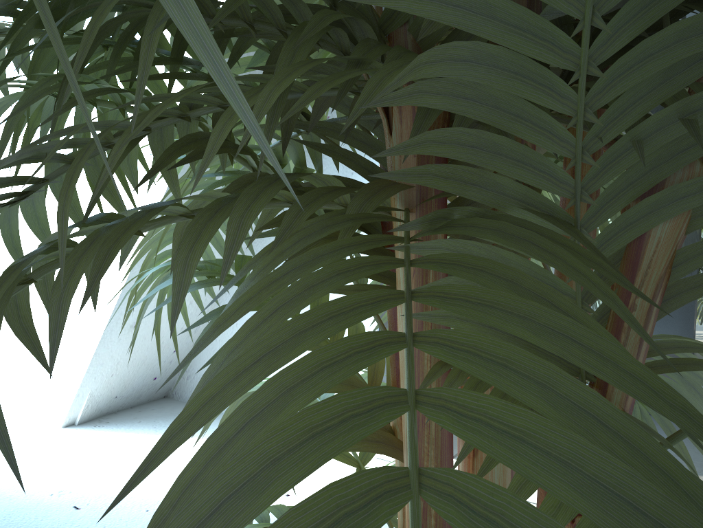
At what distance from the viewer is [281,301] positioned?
0.21m

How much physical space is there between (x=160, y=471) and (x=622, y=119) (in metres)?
1.79

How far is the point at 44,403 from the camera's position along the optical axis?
2161 millimetres

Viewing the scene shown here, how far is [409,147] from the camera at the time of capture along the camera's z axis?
0.21 m

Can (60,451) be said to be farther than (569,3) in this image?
Yes

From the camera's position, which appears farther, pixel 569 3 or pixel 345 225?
pixel 345 225

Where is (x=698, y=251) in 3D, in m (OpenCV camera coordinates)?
(0.15, -0.01, 0.26)

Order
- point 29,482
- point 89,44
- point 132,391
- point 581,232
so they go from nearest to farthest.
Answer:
point 89,44 < point 581,232 < point 29,482 < point 132,391

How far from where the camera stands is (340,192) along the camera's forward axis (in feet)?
0.95

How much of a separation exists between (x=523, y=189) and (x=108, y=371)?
2.07 metres

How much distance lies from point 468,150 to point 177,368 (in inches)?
5.3

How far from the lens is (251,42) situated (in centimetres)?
37

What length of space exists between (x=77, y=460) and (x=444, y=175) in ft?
6.30

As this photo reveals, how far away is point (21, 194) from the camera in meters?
0.30

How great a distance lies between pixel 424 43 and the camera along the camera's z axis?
292mm

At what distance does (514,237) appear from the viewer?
0.73 ft

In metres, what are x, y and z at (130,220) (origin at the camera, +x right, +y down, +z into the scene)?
(-0.10, -0.02, 0.27)

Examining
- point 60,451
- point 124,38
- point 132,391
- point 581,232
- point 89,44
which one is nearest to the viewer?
point 89,44

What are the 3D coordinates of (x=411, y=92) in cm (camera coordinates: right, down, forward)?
(2, -6, 21)

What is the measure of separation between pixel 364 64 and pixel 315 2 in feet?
1.12

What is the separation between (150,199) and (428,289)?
1.64 meters

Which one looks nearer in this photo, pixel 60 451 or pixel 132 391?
pixel 60 451

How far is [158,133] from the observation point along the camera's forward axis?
332 millimetres
